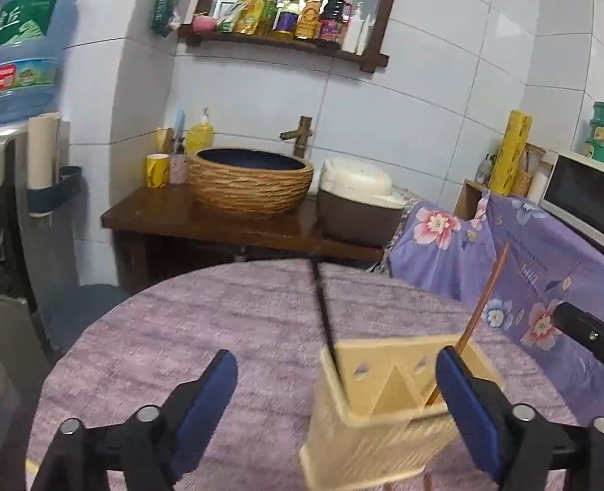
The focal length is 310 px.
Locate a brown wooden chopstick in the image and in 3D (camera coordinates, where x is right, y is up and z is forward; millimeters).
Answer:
(481, 307), at (160, -54, 237)

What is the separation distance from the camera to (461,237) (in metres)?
0.792

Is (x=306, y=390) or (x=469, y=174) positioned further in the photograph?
(x=469, y=174)

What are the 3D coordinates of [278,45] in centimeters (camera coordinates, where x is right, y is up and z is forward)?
(-10.4, 70.9, 92.1)

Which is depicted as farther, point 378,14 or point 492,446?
point 378,14

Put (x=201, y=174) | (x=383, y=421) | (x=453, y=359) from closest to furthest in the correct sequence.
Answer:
(x=453, y=359)
(x=383, y=421)
(x=201, y=174)

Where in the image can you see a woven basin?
(249, 182)

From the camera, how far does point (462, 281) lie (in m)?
0.779

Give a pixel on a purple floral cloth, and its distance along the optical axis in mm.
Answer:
(526,264), 790 mm

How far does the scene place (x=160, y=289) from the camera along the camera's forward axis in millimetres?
475

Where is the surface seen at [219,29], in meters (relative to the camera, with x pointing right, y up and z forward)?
(-0.306, 0.748, 0.844)

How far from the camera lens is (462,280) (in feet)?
2.556

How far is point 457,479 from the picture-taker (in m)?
0.236

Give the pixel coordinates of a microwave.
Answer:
(596,197)

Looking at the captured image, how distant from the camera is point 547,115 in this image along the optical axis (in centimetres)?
89.4

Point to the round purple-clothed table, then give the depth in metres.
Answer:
[216,334], 0.411 metres

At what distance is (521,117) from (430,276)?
767 millimetres

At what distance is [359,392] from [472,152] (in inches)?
50.17

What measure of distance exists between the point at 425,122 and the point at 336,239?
70.5 cm

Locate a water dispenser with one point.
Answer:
(1, 144)

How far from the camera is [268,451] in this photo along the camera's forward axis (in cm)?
26.4

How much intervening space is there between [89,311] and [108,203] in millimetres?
313

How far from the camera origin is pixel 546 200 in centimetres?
82.5
